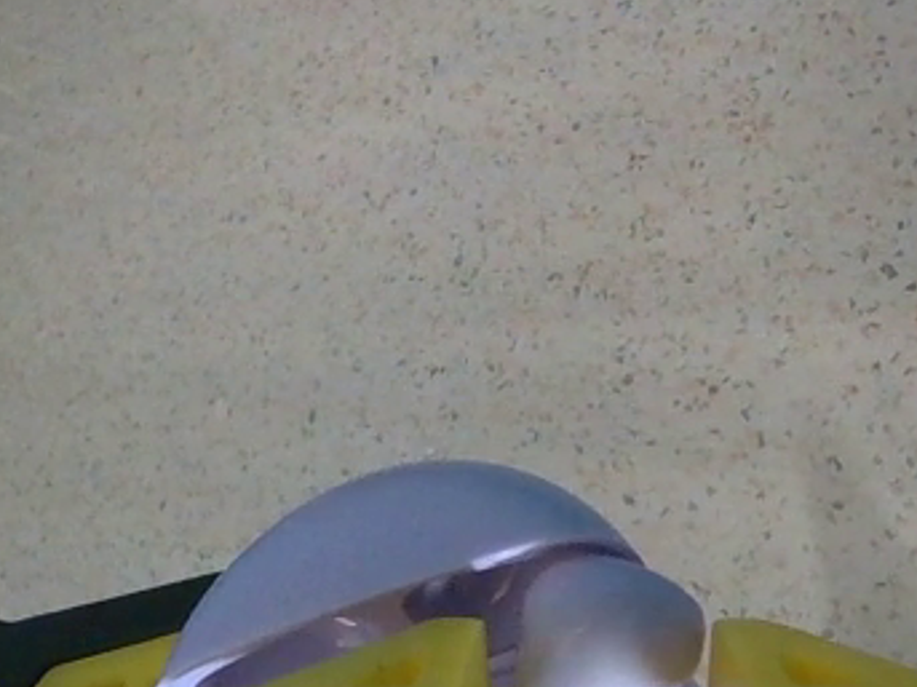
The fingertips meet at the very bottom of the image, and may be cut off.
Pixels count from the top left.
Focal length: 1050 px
Q: Could you estimate how far the pale glossy earbud at (584, 648) is from the fingertips of the gripper in cm?
A: 0.8 cm.
